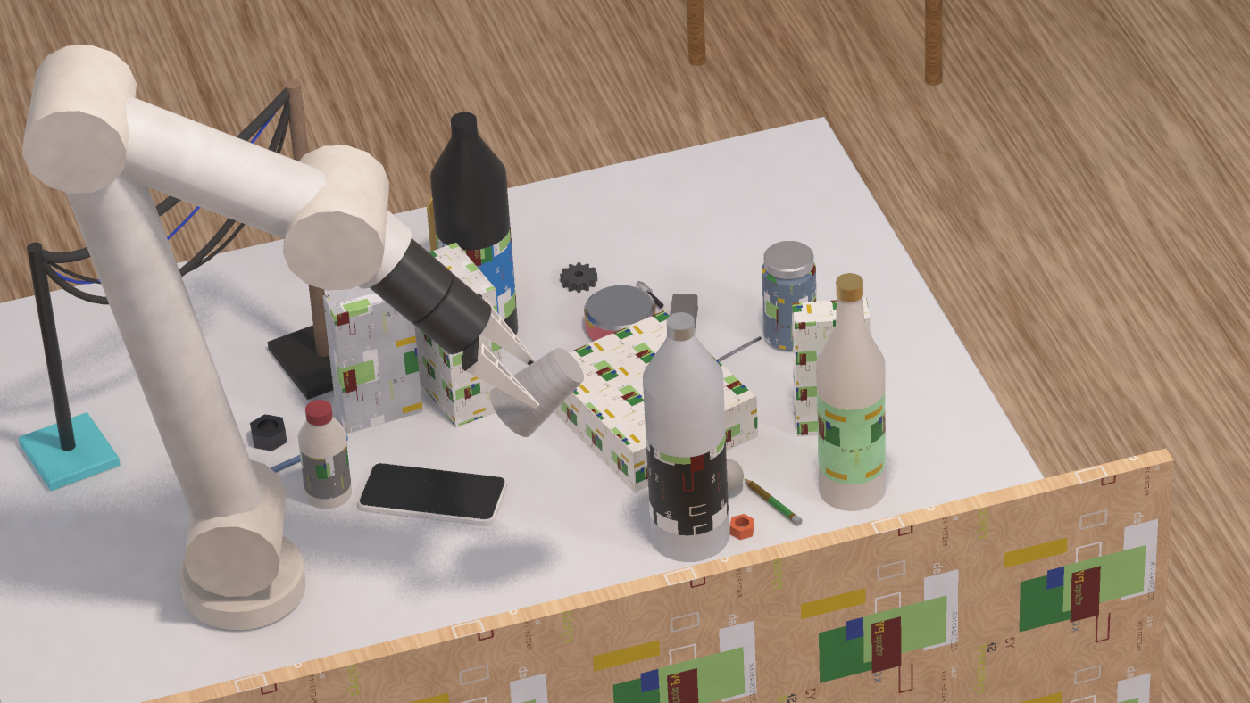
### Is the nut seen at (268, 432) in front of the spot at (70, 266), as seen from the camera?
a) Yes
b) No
a

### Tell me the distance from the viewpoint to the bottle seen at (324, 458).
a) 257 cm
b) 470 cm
b

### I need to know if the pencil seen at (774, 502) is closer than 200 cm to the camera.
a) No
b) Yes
a

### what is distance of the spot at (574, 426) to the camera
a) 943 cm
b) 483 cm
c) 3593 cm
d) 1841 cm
b

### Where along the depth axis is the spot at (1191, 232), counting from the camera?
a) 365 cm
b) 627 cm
b

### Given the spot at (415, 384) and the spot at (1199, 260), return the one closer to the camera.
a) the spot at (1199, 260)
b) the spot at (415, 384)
b

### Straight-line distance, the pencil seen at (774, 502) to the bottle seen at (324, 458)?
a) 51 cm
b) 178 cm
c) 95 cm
a

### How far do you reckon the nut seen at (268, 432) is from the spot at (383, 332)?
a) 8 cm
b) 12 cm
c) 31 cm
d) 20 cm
d

